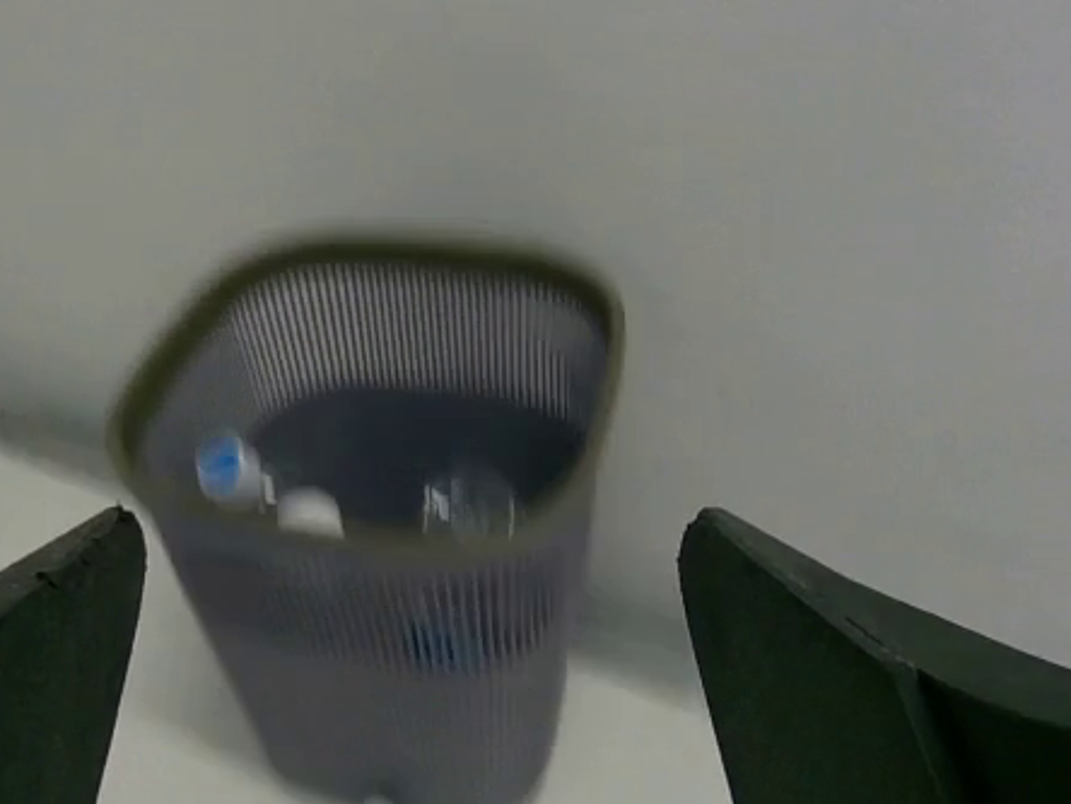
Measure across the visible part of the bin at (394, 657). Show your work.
Physical size ≈ 35.0 cm
Edge pixels: (299, 782), (391, 239)
Size in pixels = sqrt((391 - 299)^2 + (782 - 239)^2) = 551 px
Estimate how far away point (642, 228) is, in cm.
55.8
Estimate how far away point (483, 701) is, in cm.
49.7
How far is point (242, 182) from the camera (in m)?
0.69
